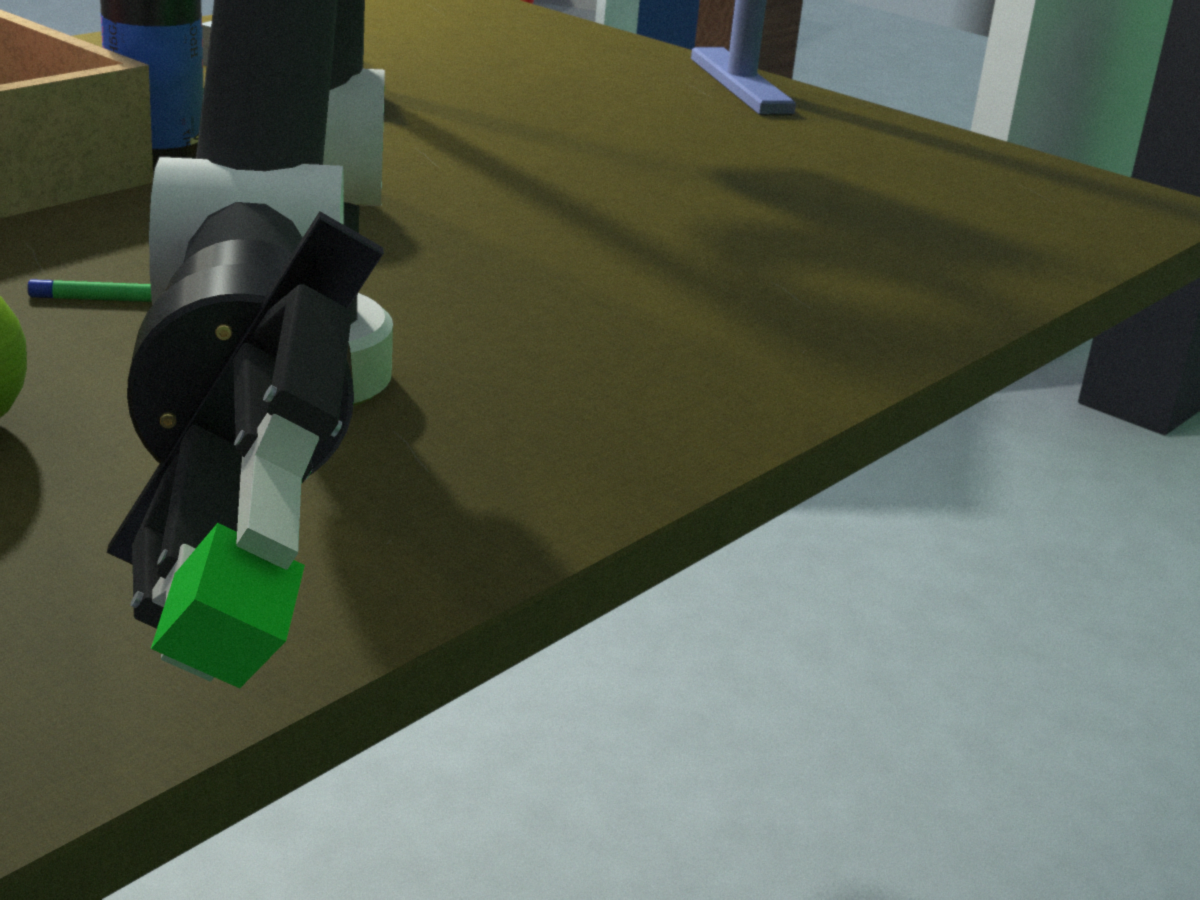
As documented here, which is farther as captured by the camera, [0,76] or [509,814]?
[509,814]

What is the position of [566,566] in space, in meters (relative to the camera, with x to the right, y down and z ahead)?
(-0.014, 0.048, 0.700)

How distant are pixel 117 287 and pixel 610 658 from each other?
1.312 metres

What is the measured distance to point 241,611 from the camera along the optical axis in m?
0.399

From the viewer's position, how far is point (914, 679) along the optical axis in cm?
214.7

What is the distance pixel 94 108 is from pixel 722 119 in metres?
0.492

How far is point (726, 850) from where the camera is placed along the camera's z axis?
1828 mm

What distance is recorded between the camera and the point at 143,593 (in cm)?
46.0

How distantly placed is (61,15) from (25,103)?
157.39 inches

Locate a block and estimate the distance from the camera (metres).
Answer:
[227,609], 0.396 metres

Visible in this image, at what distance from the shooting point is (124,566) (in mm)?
672

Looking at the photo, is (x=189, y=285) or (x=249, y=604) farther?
(x=189, y=285)

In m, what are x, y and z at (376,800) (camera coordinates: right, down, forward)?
(-0.245, 0.383, 1.853)

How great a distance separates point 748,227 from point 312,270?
0.624 meters

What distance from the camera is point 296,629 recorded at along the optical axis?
64.3 centimetres

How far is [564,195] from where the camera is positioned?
111.3 centimetres

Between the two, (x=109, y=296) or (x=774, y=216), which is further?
(x=774, y=216)

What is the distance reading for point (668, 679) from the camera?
210.2 cm
